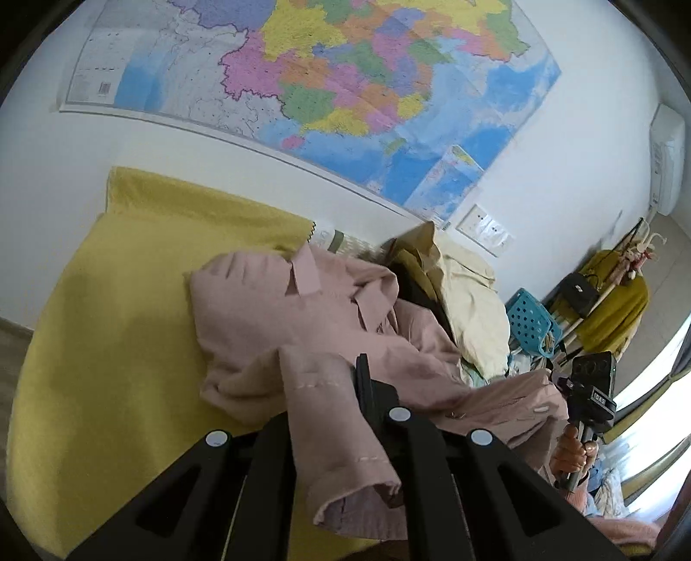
[request] Which one is closer to the lens, the spot at (440,175) or the spot at (139,346), in this image?
[reply] The spot at (139,346).
[request] Let me check the distance from the spot at (440,175) to the spot at (507,99).
[reply] 27.0 cm.
[request] I'd like the distance from the camera to the spot at (409,418).
[reply] 7.8 cm.
[request] Check whether the distance from the camera to the spot at (193,393) exceeds 50 cm. Return a boolean.
[reply] False
[request] From this vantage point, how far off is the spot at (438,293)?
[reply] 53.4 cm.
